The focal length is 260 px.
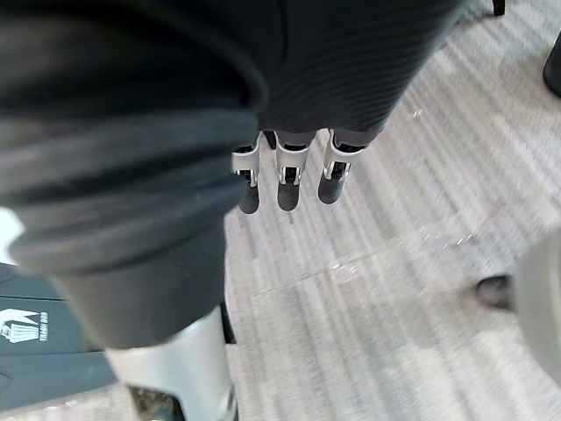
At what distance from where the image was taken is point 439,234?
0.536 m

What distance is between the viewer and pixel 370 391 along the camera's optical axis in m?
0.504

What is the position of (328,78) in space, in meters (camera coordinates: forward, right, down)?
(0.063, 0.013, -0.034)

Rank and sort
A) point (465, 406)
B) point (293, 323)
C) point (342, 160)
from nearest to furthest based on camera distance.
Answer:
point (342, 160), point (465, 406), point (293, 323)

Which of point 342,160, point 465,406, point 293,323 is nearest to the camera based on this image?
point 342,160

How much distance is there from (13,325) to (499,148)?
1.056 meters

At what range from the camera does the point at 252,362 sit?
23.76 inches

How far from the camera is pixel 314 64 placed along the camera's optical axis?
2.30 inches

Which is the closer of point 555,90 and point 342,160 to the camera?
point 342,160

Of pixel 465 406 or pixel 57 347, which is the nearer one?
pixel 465 406

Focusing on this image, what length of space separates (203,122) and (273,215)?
0.641 m

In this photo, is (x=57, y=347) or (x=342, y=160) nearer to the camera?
(x=342, y=160)

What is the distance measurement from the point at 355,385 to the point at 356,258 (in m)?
0.246

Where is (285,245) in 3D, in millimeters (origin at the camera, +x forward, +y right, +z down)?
(655, 30, 58)

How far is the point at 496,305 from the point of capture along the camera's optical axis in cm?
46.6

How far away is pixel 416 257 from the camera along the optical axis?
539 millimetres

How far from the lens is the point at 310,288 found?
23.60 inches

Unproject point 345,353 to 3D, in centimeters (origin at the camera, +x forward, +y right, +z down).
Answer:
(53.6, 14.6, 26.6)

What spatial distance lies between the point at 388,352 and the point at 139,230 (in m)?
0.578

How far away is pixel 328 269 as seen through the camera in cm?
59.7

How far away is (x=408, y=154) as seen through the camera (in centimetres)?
60.5

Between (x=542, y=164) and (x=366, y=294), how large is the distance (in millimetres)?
416

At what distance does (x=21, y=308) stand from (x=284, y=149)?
2.400 feet
